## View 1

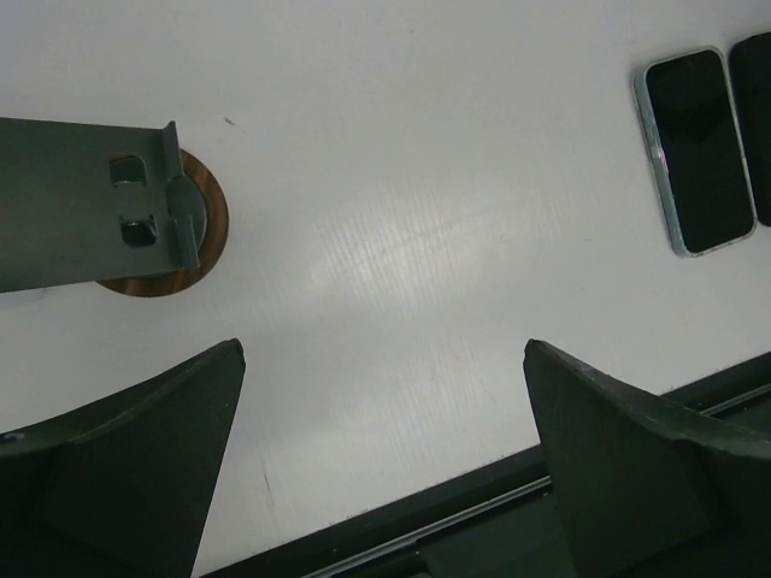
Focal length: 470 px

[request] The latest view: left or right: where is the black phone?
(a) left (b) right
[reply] (b) right
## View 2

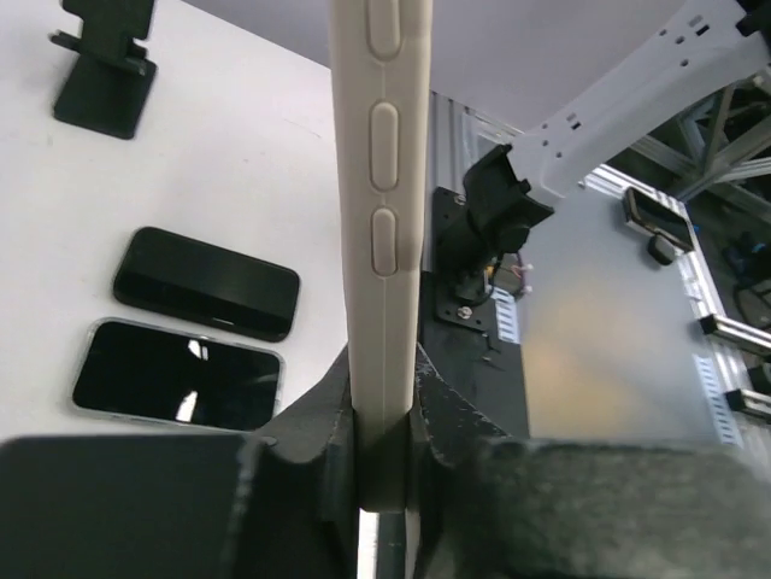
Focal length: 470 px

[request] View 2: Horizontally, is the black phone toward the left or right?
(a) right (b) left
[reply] (b) left
